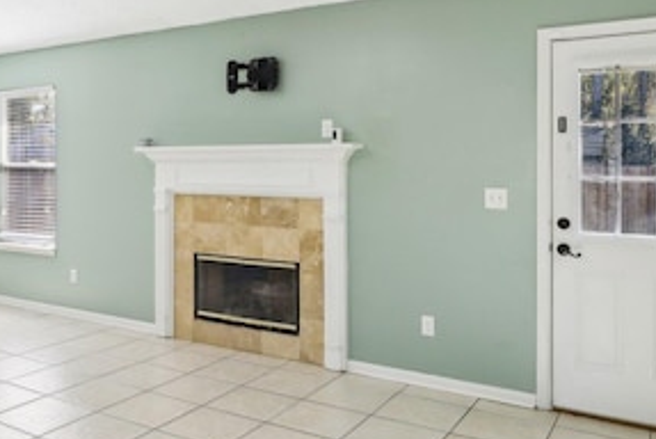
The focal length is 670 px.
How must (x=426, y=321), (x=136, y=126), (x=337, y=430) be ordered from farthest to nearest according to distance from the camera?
(x=136, y=126) → (x=426, y=321) → (x=337, y=430)

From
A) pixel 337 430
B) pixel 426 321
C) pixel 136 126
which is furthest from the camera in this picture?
pixel 136 126

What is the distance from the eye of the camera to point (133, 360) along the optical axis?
15.5 ft

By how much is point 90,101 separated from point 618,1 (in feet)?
13.2

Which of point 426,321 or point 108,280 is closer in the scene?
point 426,321

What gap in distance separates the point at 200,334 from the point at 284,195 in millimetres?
1352

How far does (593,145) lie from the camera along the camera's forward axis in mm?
3965

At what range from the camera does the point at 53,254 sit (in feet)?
19.4

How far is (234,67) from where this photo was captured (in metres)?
4.81

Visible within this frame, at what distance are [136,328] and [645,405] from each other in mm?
3553

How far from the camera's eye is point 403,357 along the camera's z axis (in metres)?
4.55

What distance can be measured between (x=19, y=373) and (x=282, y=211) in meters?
2.09

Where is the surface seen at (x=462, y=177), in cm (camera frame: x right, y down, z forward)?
(77, -27, 426)

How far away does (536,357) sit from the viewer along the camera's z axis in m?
4.18

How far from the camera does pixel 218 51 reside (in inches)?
197

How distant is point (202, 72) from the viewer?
16.7ft

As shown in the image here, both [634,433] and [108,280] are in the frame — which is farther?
[108,280]

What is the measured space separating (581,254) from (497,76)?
1.10 m

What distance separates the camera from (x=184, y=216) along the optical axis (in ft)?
17.2

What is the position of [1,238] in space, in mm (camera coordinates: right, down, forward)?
(-3262, 203, 6293)

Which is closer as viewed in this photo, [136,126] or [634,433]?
[634,433]

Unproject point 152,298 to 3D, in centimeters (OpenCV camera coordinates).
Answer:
(-147, 64, 544)

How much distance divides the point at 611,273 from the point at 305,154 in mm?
1902
